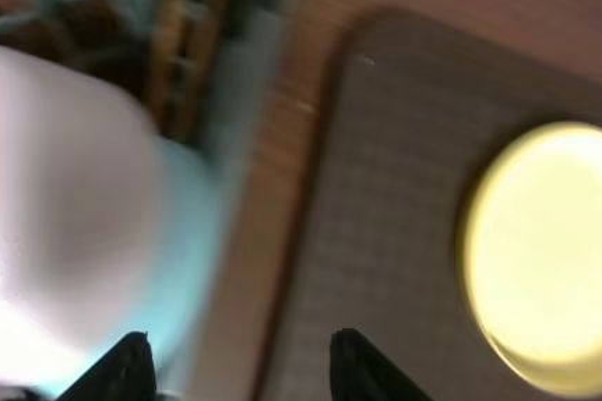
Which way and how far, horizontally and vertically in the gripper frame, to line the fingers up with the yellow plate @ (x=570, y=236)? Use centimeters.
25.3 centimeters right; 10.4 centimeters down
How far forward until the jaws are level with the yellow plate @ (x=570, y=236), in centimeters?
21.9 centimeters
